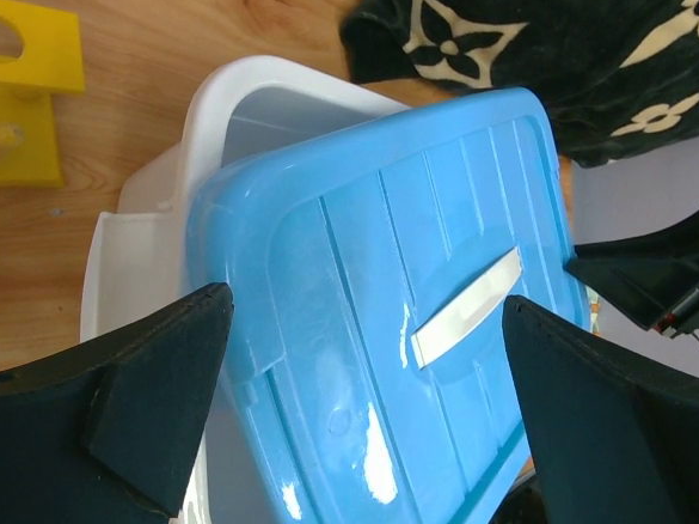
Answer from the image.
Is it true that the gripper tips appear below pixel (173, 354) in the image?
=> no
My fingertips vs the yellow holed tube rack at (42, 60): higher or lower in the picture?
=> lower
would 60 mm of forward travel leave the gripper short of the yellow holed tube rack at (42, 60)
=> yes
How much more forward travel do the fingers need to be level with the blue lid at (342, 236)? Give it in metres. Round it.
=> 0.05 m
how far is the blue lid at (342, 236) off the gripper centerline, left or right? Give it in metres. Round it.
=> left by 0.01 m
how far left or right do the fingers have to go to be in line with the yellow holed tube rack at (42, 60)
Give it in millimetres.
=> left by 157 mm
